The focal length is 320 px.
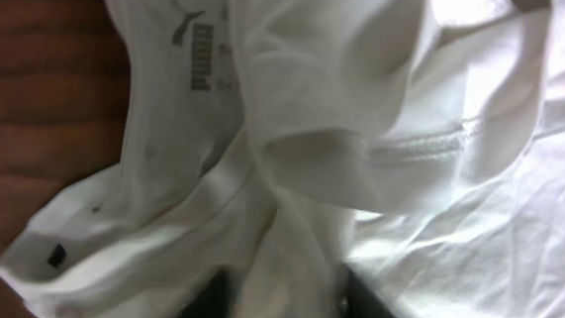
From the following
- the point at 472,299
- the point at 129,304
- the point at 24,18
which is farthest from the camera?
the point at 472,299

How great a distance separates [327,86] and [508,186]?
0.094 metres

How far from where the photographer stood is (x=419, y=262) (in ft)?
0.475

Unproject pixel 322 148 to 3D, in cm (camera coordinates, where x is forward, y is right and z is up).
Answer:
(12.8, 1.6, 0.4)

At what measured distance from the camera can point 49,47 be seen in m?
0.103

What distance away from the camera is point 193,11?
4.18 inches

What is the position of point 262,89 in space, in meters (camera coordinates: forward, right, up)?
(0.118, -0.007, 0.025)

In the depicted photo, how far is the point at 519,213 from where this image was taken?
14.5cm

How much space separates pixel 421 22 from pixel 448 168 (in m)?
0.059

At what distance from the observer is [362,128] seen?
12.7 centimetres

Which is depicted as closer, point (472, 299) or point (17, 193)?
point (17, 193)

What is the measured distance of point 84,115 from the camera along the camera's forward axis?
110mm

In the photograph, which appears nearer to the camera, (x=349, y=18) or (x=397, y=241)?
(x=349, y=18)

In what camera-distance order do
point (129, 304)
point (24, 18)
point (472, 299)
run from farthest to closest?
1. point (472, 299)
2. point (129, 304)
3. point (24, 18)

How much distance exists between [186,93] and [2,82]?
5.9 cm

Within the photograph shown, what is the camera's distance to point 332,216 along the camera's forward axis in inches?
5.18

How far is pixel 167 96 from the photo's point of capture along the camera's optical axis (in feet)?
0.365

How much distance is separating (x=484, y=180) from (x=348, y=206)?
0.061m

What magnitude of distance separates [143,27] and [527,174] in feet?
0.540

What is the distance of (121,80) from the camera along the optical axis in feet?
0.357

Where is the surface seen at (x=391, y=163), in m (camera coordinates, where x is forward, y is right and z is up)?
(0.132, 0.045, -0.002)

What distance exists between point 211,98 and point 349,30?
55 mm
